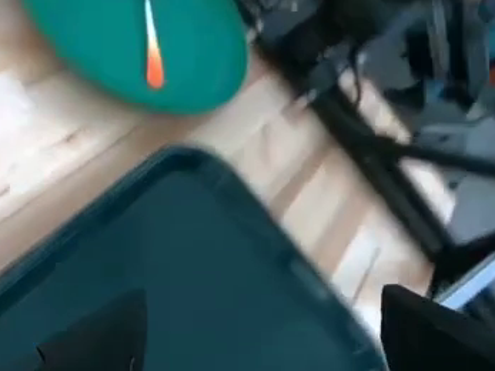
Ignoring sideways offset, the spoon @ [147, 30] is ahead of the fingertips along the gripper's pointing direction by 16.4 inches.
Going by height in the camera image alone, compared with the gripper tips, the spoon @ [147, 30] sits higher.
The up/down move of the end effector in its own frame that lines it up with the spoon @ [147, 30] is 3.3 inches up.
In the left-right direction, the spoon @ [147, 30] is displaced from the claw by 3.4 inches to the left.
